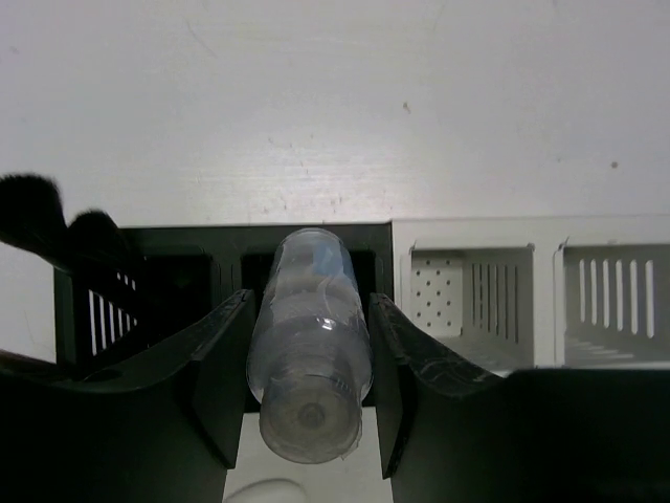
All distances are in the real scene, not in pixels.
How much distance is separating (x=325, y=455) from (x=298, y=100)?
316mm

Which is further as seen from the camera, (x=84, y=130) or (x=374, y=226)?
(x=84, y=130)

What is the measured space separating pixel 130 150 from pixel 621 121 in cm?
45.0

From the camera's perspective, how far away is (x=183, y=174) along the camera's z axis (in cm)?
35.3

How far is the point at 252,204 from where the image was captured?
1.175 ft

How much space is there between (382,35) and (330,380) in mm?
351

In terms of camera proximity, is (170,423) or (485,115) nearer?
(170,423)

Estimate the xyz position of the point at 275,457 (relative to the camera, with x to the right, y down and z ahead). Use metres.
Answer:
(-0.045, 0.178, 0.361)

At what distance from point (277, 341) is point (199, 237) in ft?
0.42

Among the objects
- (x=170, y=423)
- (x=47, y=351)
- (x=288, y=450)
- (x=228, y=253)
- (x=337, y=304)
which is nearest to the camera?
(x=170, y=423)

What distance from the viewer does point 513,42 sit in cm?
37.5

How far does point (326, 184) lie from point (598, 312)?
0.24m

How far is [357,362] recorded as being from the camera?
0.12 m

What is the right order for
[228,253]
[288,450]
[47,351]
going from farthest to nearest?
[47,351] > [228,253] > [288,450]

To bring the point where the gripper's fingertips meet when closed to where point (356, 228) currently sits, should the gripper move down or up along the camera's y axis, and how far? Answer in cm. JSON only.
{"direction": "up", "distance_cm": 3.2}

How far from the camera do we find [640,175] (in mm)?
386

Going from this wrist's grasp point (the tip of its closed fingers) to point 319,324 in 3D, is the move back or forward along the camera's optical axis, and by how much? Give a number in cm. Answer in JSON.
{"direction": "back", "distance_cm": 3.0}

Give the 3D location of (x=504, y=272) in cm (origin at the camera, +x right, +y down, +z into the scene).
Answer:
(12.0, 1.2, 27.8)

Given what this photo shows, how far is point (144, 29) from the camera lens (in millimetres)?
350

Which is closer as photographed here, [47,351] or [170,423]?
[170,423]

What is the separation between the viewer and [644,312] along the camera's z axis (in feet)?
0.90

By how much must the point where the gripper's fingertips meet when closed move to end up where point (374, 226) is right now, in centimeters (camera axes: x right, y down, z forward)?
(3.2, -3.3, 8.7)

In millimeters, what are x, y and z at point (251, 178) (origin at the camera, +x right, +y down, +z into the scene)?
(-66, -67, 358)

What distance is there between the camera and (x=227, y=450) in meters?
0.11

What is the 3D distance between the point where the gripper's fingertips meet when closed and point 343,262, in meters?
0.02

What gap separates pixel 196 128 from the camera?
35.4 cm

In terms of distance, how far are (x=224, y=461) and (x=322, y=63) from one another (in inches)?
13.40
